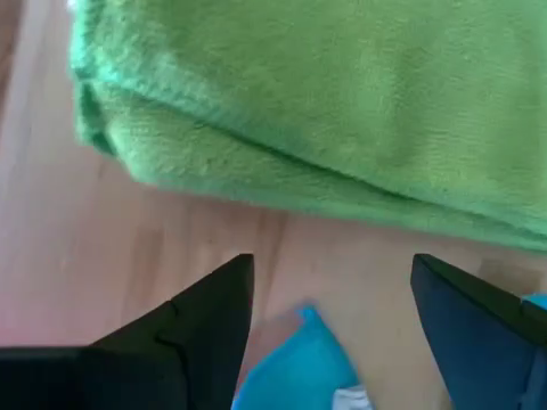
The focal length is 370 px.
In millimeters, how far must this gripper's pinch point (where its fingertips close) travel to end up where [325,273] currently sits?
30

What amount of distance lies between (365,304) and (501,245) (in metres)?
0.063

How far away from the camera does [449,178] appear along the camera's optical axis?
0.132 metres

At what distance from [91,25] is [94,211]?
5.8 cm

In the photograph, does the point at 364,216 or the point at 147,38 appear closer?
the point at 147,38

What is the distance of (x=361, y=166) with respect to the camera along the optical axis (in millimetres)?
126

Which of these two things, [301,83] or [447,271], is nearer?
[447,271]

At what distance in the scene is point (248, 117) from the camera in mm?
112

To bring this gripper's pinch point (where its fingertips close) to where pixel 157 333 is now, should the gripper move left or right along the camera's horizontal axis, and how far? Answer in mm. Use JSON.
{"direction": "left", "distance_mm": 39}

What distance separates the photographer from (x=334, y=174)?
126mm

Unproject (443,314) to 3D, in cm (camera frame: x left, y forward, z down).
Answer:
(-4.0, 8.4, 2.6)

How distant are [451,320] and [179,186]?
8.2cm

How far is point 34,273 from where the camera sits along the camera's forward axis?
128 millimetres

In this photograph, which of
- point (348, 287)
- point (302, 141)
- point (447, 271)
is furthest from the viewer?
point (348, 287)

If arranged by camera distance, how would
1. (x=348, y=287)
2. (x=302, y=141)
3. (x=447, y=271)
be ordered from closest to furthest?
(x=447, y=271)
(x=302, y=141)
(x=348, y=287)

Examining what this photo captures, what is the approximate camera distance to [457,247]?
142 mm

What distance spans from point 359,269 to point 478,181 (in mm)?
56

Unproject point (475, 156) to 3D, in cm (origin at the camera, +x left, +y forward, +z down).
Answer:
(-7.7, 13.4, -1.9)

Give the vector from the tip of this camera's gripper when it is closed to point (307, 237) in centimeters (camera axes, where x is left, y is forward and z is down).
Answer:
(0.7, 2.8, -0.8)

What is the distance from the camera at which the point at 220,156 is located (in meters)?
0.113

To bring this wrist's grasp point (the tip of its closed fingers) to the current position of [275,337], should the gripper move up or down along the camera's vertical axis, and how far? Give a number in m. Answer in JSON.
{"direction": "down", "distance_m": 0.030}

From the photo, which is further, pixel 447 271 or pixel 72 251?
pixel 72 251

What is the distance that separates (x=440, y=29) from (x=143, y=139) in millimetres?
112

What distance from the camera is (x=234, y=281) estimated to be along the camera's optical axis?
85mm

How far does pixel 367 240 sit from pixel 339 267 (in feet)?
0.048

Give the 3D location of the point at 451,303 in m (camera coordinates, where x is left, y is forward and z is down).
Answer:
(-0.040, 0.080, 0.022)

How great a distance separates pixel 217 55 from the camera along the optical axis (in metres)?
0.109
